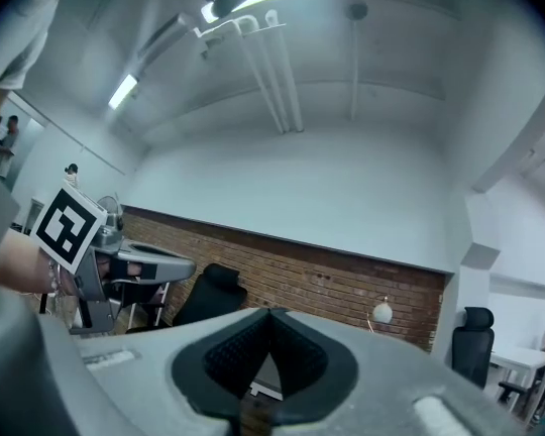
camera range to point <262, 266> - 55 inches.
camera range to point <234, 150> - 80 inches.
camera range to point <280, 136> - 75 inches.
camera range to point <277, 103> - 61 inches.
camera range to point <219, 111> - 85 inches.
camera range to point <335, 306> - 42 inches.
